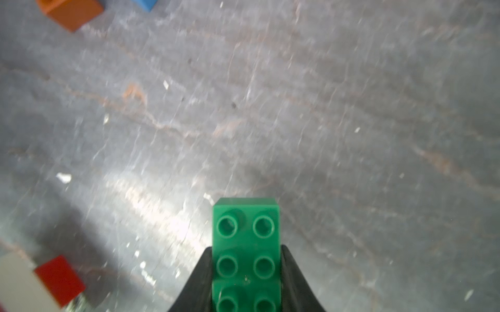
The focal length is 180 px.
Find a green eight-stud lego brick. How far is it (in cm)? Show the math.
Location: (245, 235)
Edge pixels: (212, 255), (280, 255)
Span in pixels = 280 - 212 = 68 px
Real span: about 3.1 cm
Distance = focal length * real span / span in pixels = 180 * 3.1 / 68 = 8.2 cm
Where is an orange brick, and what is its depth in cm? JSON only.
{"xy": [72, 13], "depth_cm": 12.6}
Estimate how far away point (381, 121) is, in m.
0.13
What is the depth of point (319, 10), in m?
0.13
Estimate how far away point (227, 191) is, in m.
0.14
